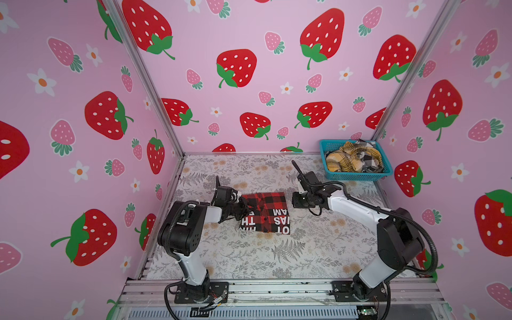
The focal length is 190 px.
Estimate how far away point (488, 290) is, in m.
0.590
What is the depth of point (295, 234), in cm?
90.6
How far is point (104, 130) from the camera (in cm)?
67.6
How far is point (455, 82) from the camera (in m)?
0.709
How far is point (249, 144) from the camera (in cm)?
122.4
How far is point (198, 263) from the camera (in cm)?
60.9
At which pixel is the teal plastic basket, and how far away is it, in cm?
(343, 158), 106.1 cm
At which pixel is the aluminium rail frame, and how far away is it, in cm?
(309, 299), 74.2 cm
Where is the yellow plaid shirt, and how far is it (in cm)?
(350, 158), 107.6 cm
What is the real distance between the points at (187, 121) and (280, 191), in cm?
64.6
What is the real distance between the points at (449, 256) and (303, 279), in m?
0.512
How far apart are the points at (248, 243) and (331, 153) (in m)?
0.659
